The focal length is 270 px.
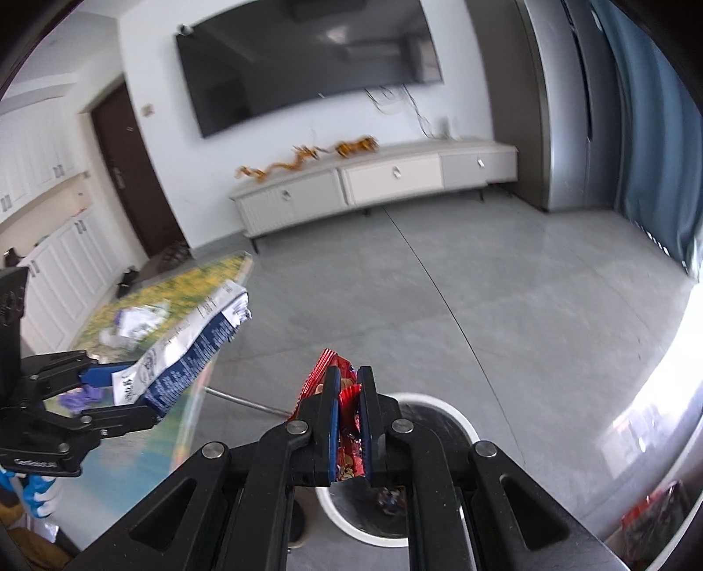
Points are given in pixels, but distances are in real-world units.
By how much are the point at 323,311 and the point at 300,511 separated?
72.6 cm

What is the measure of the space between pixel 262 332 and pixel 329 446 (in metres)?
1.02

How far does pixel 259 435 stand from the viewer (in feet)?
2.23

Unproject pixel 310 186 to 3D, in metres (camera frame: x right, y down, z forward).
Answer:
(-0.200, -0.664, 1.404)

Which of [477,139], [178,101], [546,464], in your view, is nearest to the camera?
[546,464]

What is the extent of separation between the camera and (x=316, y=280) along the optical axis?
48.70 inches

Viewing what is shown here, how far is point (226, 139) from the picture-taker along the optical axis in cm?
137.7

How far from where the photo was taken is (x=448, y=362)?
75.0 cm

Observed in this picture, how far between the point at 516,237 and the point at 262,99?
164.1 centimetres

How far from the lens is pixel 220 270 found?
1.578ft

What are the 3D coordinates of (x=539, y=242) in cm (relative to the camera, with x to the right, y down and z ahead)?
(98.8, -32.5, 110.0)

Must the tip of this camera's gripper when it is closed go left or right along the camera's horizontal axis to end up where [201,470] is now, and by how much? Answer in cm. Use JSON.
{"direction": "left", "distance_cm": 4.2}

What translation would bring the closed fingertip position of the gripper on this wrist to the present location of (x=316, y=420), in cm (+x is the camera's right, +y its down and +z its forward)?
(-1.1, 0.2, -4.4)

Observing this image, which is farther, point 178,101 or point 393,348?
point 178,101

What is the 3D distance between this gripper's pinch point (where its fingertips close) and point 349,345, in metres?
0.77

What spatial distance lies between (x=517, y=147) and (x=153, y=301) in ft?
6.67

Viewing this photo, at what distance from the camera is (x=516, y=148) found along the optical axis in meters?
1.30

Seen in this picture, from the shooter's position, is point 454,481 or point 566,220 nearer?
point 454,481

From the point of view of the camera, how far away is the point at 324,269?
128.8 centimetres

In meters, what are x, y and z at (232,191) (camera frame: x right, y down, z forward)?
(-0.778, -0.778, 1.616)

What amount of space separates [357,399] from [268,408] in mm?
699

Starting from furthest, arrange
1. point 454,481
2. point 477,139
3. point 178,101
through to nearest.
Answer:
point 477,139
point 178,101
point 454,481

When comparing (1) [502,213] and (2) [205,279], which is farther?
(1) [502,213]

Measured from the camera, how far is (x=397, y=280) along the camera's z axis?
3.627 ft

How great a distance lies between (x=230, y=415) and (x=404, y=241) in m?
1.11

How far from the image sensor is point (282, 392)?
79.5 centimetres

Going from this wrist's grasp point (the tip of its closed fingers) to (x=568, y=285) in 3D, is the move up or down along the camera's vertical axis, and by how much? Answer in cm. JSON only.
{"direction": "up", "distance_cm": 12.0}
